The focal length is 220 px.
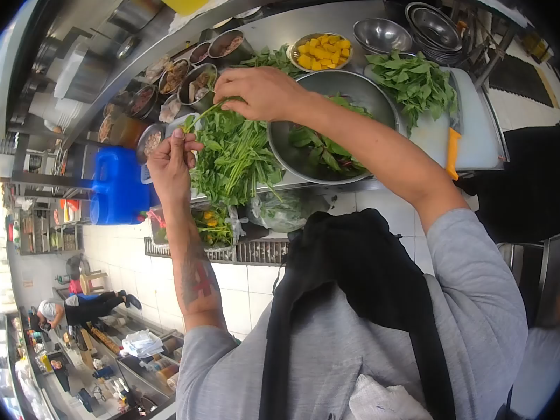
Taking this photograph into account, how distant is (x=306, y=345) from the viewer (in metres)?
0.208

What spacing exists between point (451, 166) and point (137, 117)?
3.685 ft

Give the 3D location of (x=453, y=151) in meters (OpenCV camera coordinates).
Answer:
(0.470, -0.163, 0.423)

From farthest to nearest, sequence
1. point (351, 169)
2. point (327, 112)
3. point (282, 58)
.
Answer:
point (282, 58) > point (351, 169) > point (327, 112)

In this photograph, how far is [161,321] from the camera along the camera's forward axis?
200.0cm

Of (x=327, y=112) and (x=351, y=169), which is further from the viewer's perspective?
(x=351, y=169)

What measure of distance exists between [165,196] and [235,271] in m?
1.452

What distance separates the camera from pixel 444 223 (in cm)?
20.5

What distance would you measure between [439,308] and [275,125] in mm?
554

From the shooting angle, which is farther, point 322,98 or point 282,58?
point 282,58

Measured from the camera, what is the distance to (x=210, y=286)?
380 millimetres

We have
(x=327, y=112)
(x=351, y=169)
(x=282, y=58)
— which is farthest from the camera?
(x=282, y=58)

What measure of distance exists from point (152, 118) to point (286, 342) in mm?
929

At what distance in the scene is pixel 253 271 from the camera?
5.180ft

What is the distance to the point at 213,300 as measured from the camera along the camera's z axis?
1.271ft

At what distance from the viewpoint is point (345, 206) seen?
1347 mm

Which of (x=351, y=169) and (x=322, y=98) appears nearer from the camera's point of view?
(x=322, y=98)

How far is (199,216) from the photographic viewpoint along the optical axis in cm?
120.8

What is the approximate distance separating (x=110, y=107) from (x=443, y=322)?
1658mm

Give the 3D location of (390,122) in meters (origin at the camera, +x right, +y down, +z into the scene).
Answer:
(0.290, -0.231, 0.477)

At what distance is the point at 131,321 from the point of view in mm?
2077

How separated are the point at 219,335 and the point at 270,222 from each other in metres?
0.782

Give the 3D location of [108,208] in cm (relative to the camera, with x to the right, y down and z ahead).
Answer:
(-63.4, -1.2, 60.7)
